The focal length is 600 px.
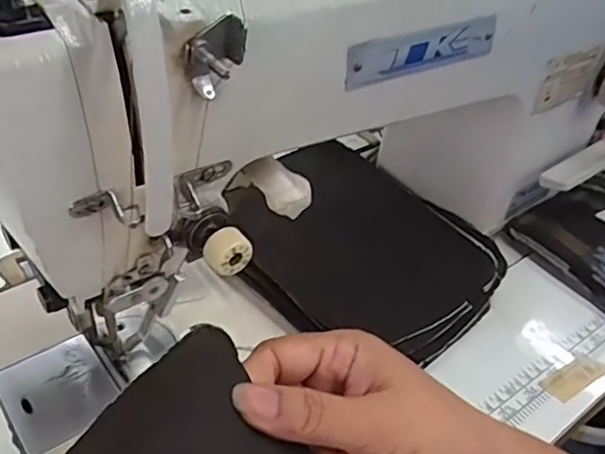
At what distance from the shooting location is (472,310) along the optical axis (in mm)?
400

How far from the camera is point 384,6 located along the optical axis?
279 mm

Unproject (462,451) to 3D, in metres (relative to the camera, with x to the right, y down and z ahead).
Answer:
(0.066, 0.092, 0.246)

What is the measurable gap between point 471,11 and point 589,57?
0.487 feet

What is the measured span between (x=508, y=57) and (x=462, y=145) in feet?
0.259

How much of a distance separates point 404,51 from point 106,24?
0.479ft

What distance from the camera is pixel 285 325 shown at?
1.283 feet

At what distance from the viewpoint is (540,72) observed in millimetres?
384

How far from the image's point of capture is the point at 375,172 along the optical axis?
19.84 inches

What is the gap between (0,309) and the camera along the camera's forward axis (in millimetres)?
386

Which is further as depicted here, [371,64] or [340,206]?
[340,206]

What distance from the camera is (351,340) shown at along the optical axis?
0.896 feet

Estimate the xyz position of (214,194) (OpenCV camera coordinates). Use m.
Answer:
(-0.041, -0.015, 0.280)

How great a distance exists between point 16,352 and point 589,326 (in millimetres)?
382

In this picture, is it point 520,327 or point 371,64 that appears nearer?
point 371,64

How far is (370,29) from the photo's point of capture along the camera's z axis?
0.279 metres

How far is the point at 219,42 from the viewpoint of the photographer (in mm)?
233

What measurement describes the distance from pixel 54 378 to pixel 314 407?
0.612ft

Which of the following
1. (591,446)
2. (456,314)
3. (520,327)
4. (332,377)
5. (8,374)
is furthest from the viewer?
(591,446)

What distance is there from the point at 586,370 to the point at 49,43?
1.201ft

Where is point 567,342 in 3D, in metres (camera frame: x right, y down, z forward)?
(0.187, 0.082, 0.424)

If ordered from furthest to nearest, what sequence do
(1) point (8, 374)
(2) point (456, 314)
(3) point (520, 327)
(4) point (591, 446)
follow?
1. (4) point (591, 446)
2. (3) point (520, 327)
3. (2) point (456, 314)
4. (1) point (8, 374)

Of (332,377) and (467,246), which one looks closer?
(332,377)
